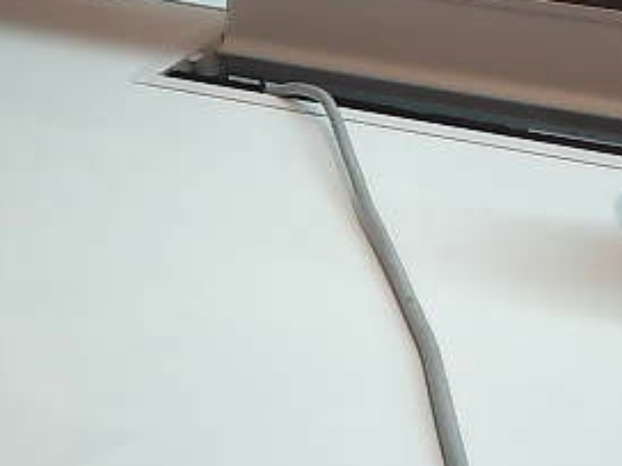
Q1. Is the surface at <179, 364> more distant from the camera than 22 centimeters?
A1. Yes

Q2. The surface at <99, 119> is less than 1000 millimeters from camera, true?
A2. Yes

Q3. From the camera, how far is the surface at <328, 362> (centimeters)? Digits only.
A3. 39.4

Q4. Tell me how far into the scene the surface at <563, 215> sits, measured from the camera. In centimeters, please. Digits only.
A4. 49.9

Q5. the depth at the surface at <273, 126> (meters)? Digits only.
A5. 0.589

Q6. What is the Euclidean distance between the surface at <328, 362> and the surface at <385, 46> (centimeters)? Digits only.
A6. 33.6

